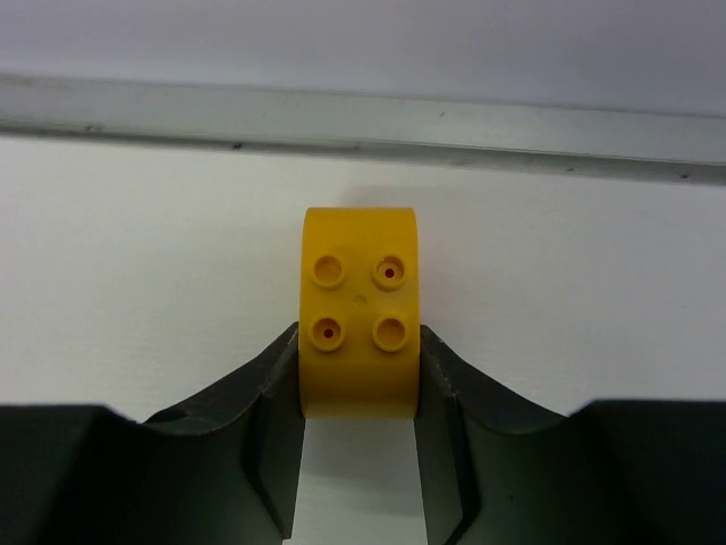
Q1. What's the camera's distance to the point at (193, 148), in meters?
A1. 0.174 meters.

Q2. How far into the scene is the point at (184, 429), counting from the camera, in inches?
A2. 2.5 inches.

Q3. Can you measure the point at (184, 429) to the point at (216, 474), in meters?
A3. 0.008 meters.

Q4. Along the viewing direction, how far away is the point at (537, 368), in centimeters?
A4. 15.0 centimeters.

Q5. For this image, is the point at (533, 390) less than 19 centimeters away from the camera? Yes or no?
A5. Yes.

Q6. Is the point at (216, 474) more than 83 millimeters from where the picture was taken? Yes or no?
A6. No.

